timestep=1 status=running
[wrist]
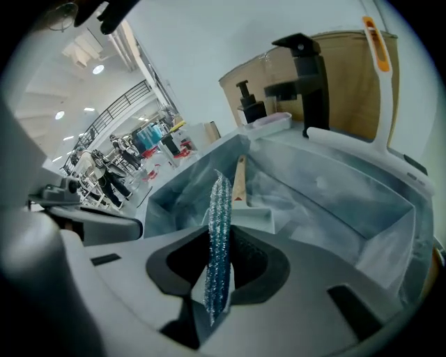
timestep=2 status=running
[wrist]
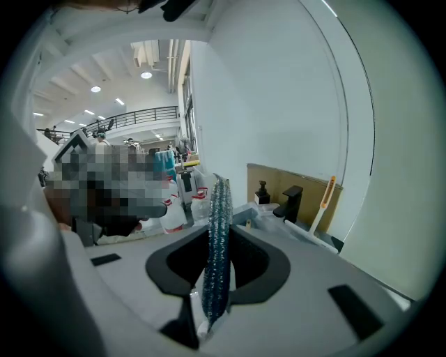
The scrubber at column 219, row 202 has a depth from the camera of 0.10 metres.
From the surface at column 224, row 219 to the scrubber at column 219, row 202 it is 0.02 metres.
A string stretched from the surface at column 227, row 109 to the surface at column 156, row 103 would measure 6.45 metres.
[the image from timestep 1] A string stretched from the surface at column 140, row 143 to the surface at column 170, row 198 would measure 2.67 metres.
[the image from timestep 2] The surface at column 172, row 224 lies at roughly 0.89 metres from the camera.
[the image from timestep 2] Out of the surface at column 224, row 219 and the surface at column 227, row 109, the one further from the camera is the surface at column 227, row 109.
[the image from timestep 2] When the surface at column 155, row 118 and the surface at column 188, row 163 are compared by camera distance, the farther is the surface at column 155, row 118.
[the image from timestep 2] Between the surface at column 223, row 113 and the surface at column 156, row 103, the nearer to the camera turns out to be the surface at column 223, row 113.
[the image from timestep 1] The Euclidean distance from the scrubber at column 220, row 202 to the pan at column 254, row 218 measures 0.17 metres.
